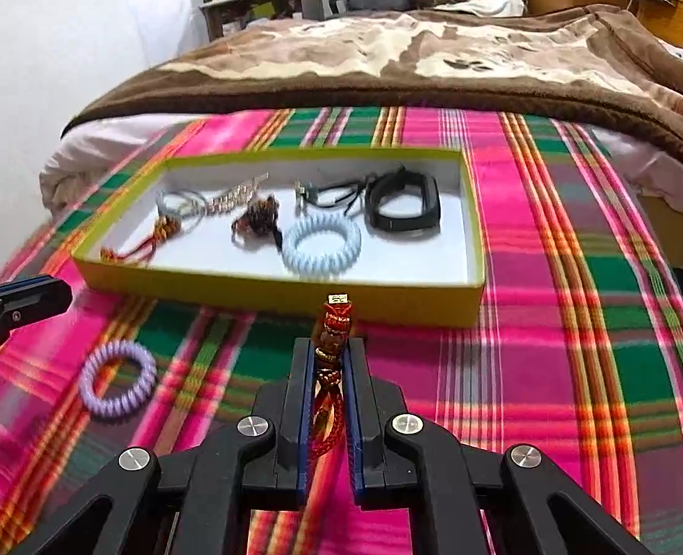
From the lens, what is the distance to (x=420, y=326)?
204 mm

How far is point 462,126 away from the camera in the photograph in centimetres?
37.9

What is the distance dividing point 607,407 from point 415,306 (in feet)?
0.383

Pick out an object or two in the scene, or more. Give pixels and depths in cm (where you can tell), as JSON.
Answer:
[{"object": "purple coil hair tie", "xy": [117, 380]}, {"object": "red knotted cord charm", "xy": [335, 319]}, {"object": "yellow-green box", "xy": [265, 291], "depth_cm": 20.5}, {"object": "pale blue coil", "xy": [321, 245], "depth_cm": 25.9}, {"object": "black band", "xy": [402, 204]}]

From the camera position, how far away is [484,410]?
0.164 metres

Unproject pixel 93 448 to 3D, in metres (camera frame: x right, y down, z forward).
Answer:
(-0.131, 0.095, 0.160)

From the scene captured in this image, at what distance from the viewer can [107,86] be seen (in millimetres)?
1416

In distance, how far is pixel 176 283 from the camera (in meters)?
0.217

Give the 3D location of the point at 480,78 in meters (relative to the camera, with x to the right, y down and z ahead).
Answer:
(0.304, -0.419, 0.703)

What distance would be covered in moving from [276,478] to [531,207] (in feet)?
0.893

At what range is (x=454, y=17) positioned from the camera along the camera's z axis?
1.398 m

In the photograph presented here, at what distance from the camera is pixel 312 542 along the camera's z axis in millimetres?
128

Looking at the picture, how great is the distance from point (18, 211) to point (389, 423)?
163.6 centimetres

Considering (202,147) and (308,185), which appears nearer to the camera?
(308,185)

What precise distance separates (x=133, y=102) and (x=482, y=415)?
822 mm

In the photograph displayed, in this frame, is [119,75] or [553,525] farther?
[119,75]

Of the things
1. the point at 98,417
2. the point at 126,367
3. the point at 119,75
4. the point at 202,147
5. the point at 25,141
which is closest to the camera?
the point at 98,417

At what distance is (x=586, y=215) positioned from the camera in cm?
25.2
